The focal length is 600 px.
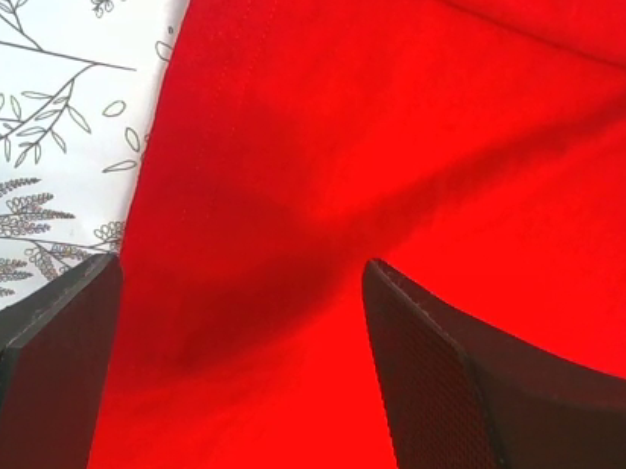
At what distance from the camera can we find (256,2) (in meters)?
0.151

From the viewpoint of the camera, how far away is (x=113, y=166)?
0.159m

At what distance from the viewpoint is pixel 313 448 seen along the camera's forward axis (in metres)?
0.208

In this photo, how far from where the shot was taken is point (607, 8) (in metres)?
0.175

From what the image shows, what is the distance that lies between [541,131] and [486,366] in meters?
0.121

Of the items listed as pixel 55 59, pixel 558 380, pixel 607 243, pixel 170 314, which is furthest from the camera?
pixel 607 243

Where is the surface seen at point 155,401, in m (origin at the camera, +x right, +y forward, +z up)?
(-0.050, 0.187, -0.053)

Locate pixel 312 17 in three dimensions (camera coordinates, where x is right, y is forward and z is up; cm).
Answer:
(0.0, 15.7, 5.8)

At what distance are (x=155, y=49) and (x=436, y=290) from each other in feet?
0.376

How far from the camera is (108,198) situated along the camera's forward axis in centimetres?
16.1

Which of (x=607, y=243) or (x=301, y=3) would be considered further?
(x=607, y=243)

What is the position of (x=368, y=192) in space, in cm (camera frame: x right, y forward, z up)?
(1.6, 17.9, 1.3)

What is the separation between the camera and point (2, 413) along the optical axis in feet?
0.256

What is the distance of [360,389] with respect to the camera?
20.4 centimetres

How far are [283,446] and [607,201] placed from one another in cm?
13.2

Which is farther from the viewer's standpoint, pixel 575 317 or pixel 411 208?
pixel 575 317

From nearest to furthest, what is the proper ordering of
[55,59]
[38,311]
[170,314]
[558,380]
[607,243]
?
1. [558,380]
2. [38,311]
3. [55,59]
4. [170,314]
5. [607,243]

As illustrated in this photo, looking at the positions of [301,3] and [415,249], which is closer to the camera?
[301,3]

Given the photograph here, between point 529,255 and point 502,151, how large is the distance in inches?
1.49

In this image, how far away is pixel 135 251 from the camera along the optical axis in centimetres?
16.8

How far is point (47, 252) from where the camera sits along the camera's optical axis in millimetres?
163

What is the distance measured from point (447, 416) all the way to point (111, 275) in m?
0.086
